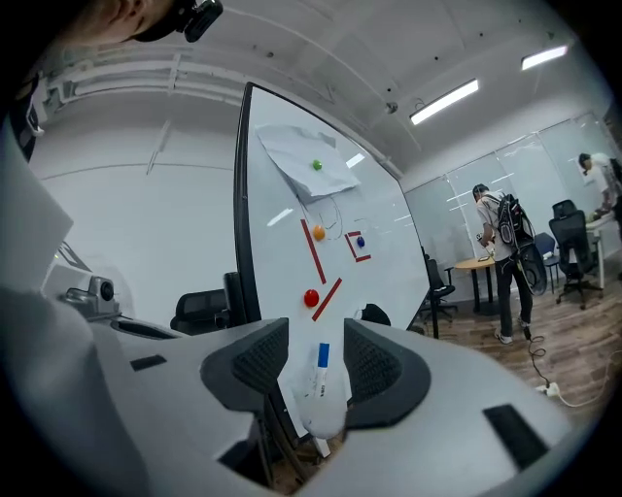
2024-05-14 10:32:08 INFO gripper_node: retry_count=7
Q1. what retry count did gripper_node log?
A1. 7

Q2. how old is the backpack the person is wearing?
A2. Can't tell from the photo.

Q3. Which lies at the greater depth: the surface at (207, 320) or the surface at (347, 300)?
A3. The surface at (207, 320) is more distant.

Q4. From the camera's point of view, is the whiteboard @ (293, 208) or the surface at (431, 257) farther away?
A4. My answer is the surface at (431, 257).

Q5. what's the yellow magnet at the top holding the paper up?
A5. The magnet on the paper is green, not yellow.

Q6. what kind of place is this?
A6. It looks like an office or lab room with a wood-look floor, office chairs and whiteboards.

